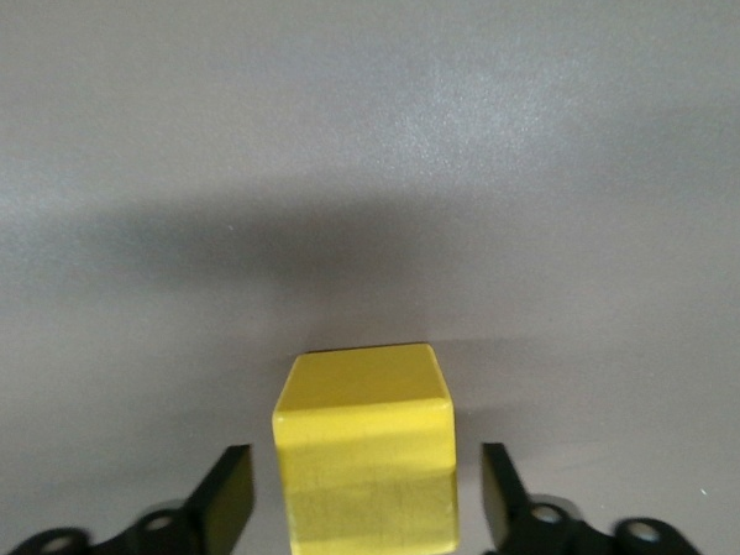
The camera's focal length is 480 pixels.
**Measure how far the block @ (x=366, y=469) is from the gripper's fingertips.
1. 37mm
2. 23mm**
1

